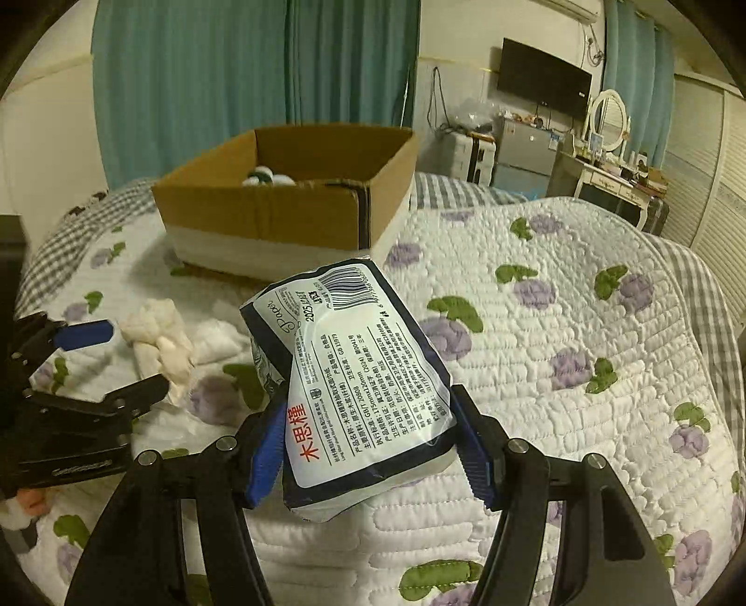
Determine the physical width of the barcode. 1.9 cm
